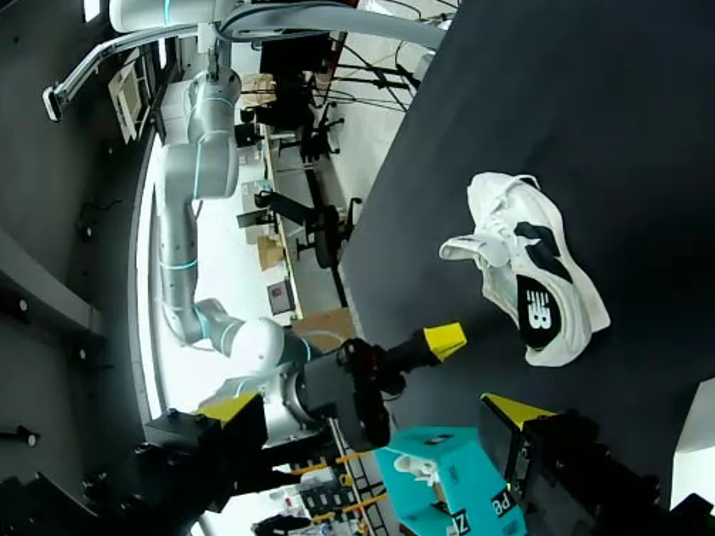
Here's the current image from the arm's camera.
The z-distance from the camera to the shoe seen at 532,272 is 0.296 m.
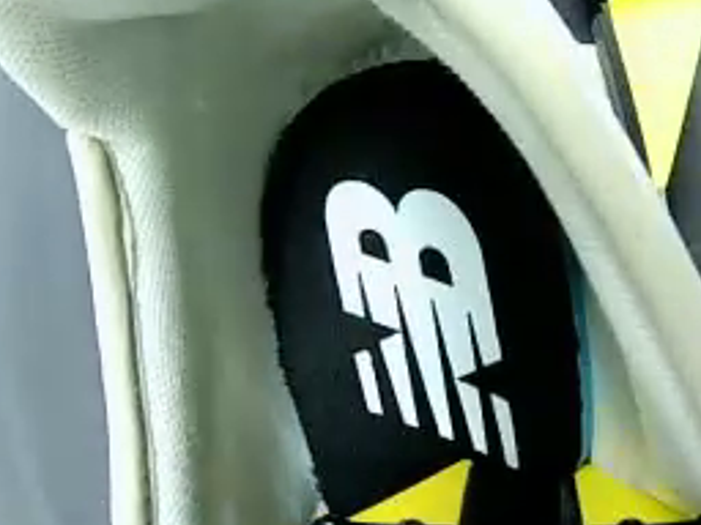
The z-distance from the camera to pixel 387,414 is 0.113 m.
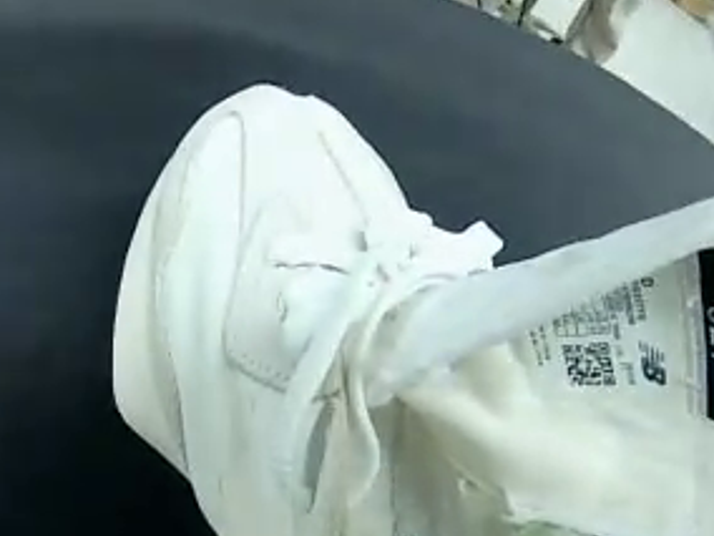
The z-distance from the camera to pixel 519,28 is 0.430 m.
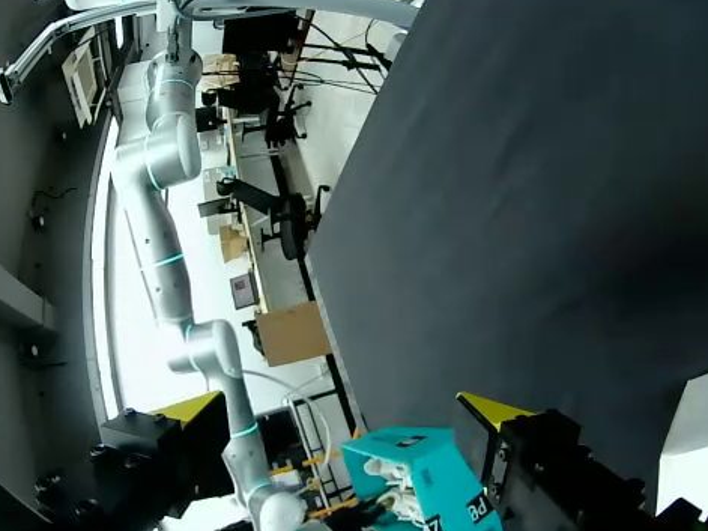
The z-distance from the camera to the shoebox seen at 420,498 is 0.415 m.
